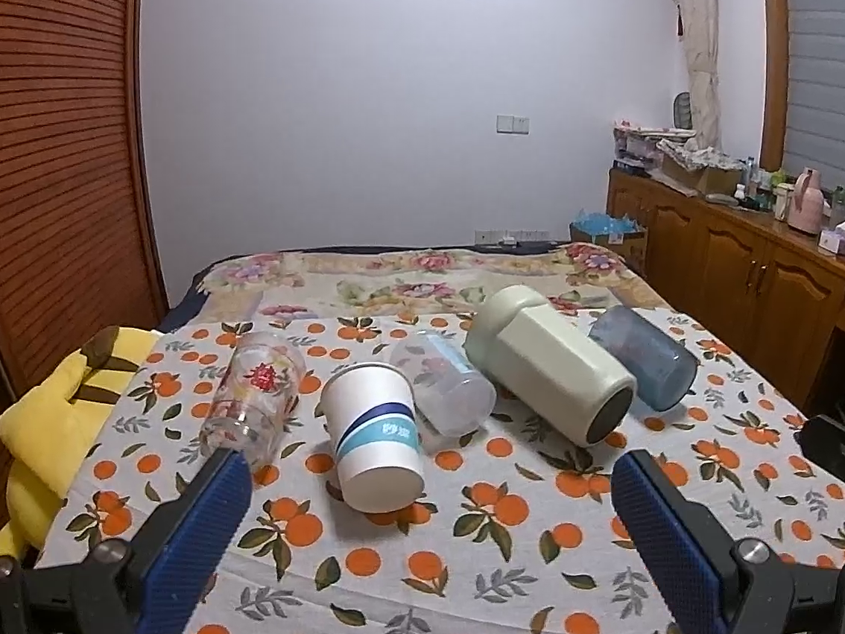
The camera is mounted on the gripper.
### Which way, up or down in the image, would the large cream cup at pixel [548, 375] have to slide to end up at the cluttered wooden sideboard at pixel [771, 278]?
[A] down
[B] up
B

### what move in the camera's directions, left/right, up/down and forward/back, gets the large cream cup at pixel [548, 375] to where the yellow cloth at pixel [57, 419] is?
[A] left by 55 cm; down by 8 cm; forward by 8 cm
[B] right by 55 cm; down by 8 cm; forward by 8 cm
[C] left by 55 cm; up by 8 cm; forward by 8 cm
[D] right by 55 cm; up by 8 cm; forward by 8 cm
A

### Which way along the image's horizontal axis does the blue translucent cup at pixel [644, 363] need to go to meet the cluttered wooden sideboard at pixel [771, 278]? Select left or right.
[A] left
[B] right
B

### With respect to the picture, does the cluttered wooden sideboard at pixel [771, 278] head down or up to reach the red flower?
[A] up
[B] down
B

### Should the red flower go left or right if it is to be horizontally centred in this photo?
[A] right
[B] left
A

